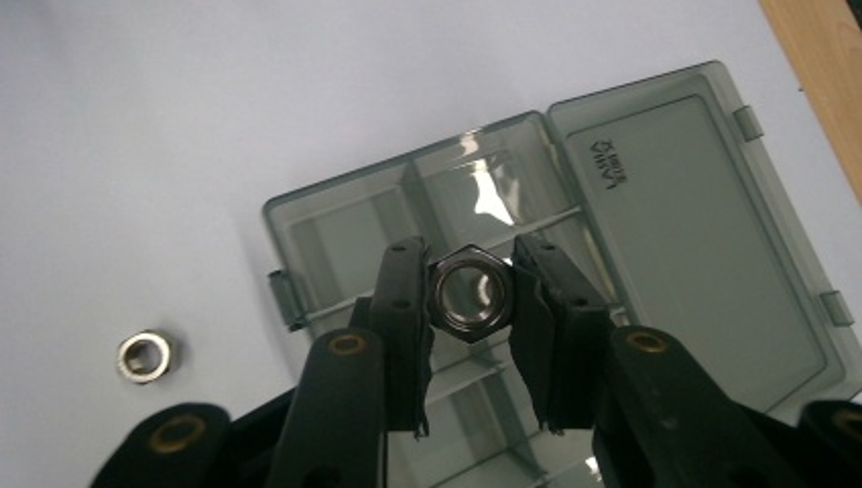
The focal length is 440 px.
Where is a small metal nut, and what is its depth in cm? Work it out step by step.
Pixel: (147, 350)
Edges: (135, 335), (157, 379)
Span in pixels = sqrt((157 - 135)**2 + (379 - 335)**2) = 49 px
True span ~ 2.1 cm
Distance = focal length * true span / span in pixels = 440 * 2.1 / 49 = 18.9 cm
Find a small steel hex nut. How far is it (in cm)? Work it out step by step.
Pixel: (470, 299)
Edges: (471, 245), (471, 342)
Span in pixels = 342 - 245 = 97 px
True span ~ 2.5 cm
Distance = focal length * true span / span in pixels = 440 * 2.5 / 97 = 11.3 cm
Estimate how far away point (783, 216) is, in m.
0.258
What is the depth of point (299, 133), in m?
0.224
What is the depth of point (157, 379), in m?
0.197
